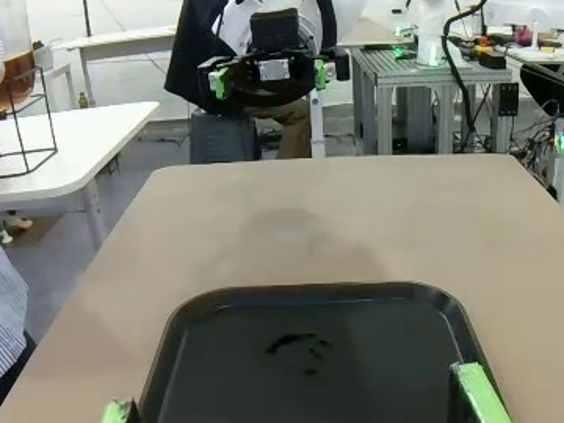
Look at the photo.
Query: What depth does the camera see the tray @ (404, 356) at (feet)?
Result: 1.5 ft
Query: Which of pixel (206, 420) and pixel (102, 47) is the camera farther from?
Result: pixel (102, 47)
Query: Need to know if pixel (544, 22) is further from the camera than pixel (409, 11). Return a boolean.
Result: false
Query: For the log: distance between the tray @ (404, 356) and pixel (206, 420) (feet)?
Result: 0.6 ft
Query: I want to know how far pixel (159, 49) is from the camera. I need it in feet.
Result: 11.0 ft
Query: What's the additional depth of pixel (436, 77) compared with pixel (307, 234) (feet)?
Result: 5.4 ft
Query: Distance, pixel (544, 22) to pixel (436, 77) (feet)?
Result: 2.0 ft
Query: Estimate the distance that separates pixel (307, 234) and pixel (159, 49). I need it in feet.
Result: 9.8 ft
